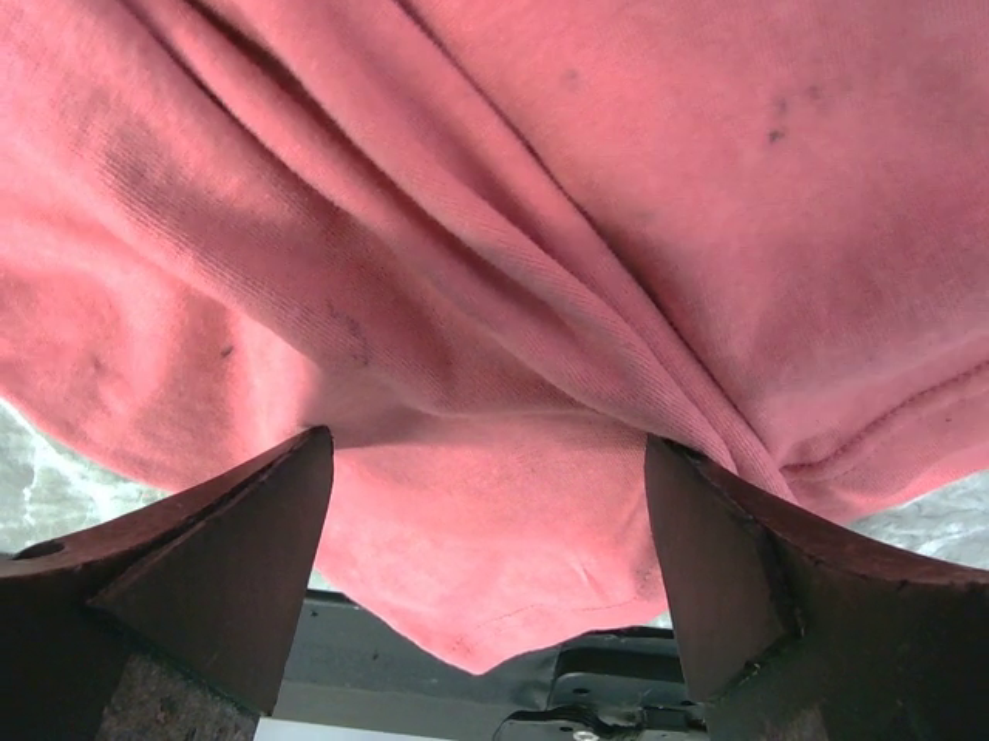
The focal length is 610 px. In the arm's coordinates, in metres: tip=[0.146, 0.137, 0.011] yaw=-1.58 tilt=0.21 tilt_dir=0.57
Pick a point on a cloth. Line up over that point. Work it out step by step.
Cloth: pixel (499, 240)
Where the gripper would land: (485, 442)
Offset right in the picture ≈ 0.005 m
Offset up in the picture ≈ 0.060 m
Picture right, in the arm's axes = (cos(yaw), sin(yaw)) = (cos(-1.58), sin(-1.58)) = (-0.009, -1.000)
Picture up, in the arm's axes = (-sin(yaw), cos(yaw)) = (1.000, -0.009)
Move = offset right × picture right + offset up × picture up = 0.005 × (-0.009, -1.000) + 0.060 × (1.000, -0.009) = (0.060, -0.006) m
New position = tip + move = (0.146, 0.137) + (0.060, -0.006) = (0.206, 0.131) m
Length of the move = √(0.060² + (-0.006)²) = 0.060 m
Lined up before moving (within 0.02 m)? 0.060 ≥ 0.02, so no
